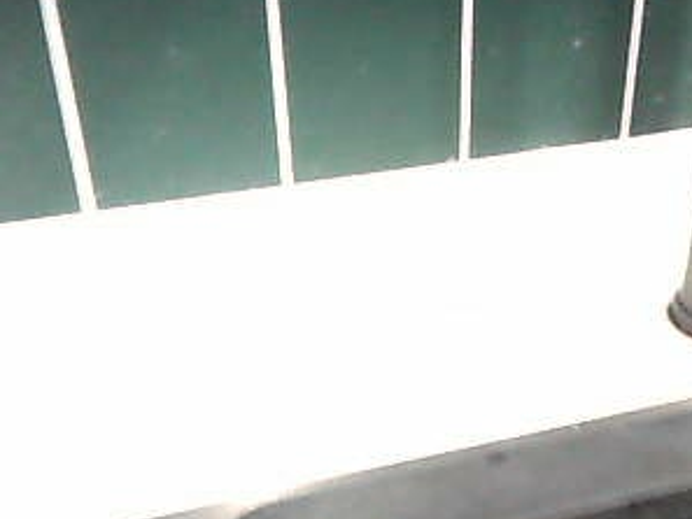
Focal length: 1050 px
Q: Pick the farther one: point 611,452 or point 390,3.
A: Point 390,3.
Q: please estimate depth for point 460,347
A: 42.9 cm.
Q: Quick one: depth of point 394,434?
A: 37.9 cm.
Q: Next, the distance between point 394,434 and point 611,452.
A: 7.8 cm.
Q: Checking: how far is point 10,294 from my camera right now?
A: 41.6 cm.
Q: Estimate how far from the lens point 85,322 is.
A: 43.1 cm.
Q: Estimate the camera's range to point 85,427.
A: 39.1 cm.
